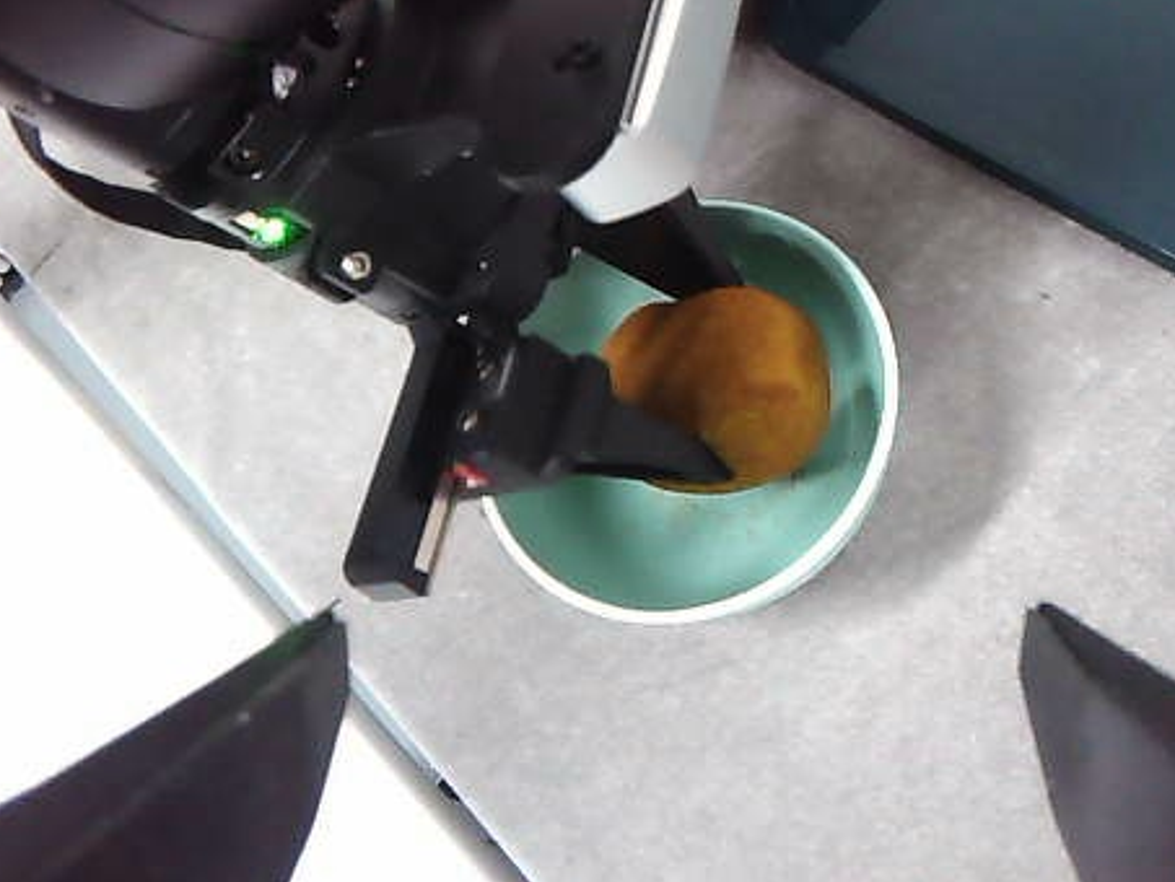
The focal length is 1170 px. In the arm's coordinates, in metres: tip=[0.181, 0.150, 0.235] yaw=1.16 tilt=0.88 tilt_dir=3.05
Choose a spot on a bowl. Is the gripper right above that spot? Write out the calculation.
Bowl: at (852, 483)
Where the gripper would land: (972, 821)
Error right in the picture ≈ -0.017 m
Error up in the picture ≈ 0.079 m
Picture right, in the arm's axes = (cos(yaw), sin(yaw)) = (cos(1.16), sin(1.16)) = (0.399, 0.917)
Picture up, in the arm's axes = (-sin(yaw), cos(yaw)) = (-0.917, 0.399)
Move = error right * picture right + error up * picture up = -0.017 * (0.399, 0.917) + 0.079 * (-0.917, 0.399) = (-0.079, 0.016) m
Target = tip + move = (0.181, 0.150) + (-0.079, 0.016) = (0.102, 0.166) m
Length of the move = sqrt((-0.079)^2 + 0.016^2) = 0.081 m
Lined up (within 0.02 m)? 0.081 >= 0.02, so no
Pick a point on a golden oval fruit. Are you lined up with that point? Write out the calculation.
Golden oval fruit: at (722, 387)
Where the gripper would land: (972, 821)
Error right in the picture ≈ -0.042 m
Error up in the picture ≈ 0.095 m
Picture right, in the arm's axes = (cos(yaw), sin(yaw)) = (cos(1.16), sin(1.16)) = (0.399, 0.917)
Picture up, in the arm's axes = (-sin(yaw), cos(yaw)) = (-0.917, 0.399)
Move = error right * picture right + error up * picture up = -0.042 * (0.399, 0.917) + 0.095 * (-0.917, 0.399) = (-0.104, -0.001) m
Target = tip + move = (0.181, 0.150) + (-0.104, -0.001) = (0.077, 0.149) m
Length of the move = sqrt((-0.104)^2 + (-0.001)^2) = 0.104 m
Lined up (within 0.02 m)? 0.104 >= 0.02, so no
